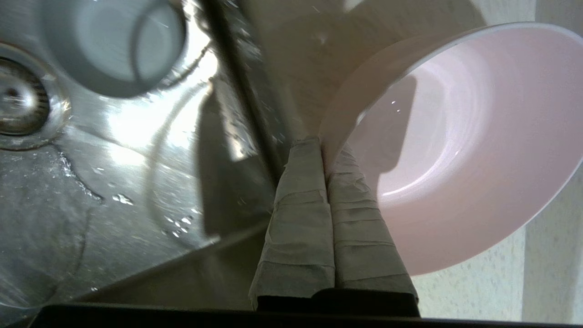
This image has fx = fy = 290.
the spot at pixel x=218, y=274 depth: 38.7 centimeters
the spot at pixel x=229, y=270 depth: 38.8 centimeters
the spot at pixel x=124, y=297 depth: 39.3 centimeters
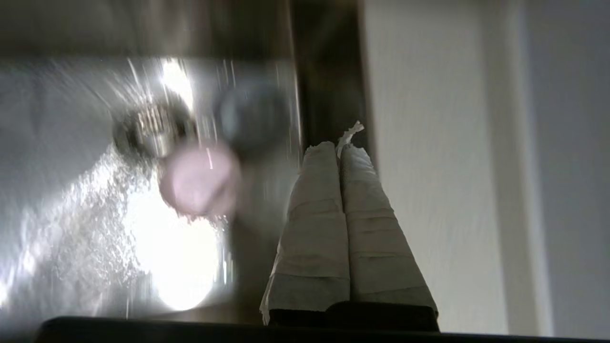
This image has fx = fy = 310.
the spot at pixel x=258, y=274 depth: 49.0 centimeters
the spot at pixel x=1, y=156 depth: 40.2 centimeters
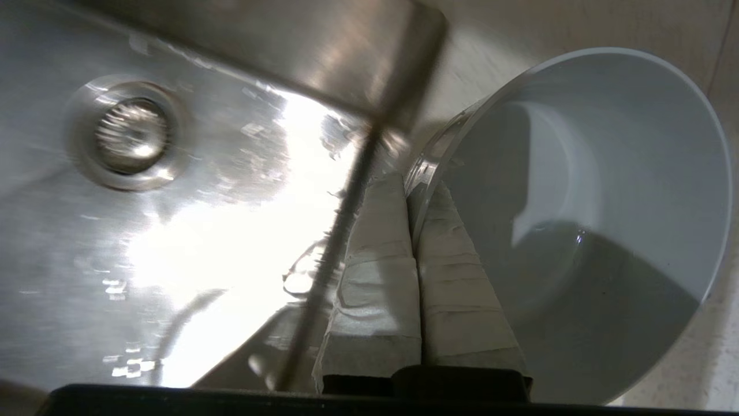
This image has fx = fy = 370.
the spot at pixel x=270, y=218 depth: 41.6 centimeters
the spot at pixel x=265, y=104 depth: 42.0 centimeters
